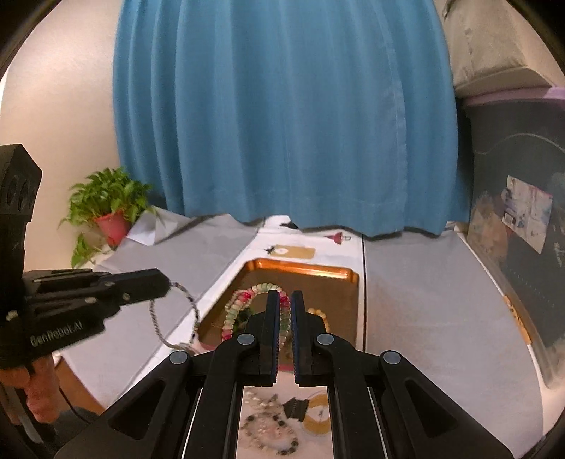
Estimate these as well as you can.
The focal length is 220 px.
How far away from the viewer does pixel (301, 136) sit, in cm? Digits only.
51.3
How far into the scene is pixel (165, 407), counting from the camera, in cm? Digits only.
4.1
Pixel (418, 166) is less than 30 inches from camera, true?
Yes
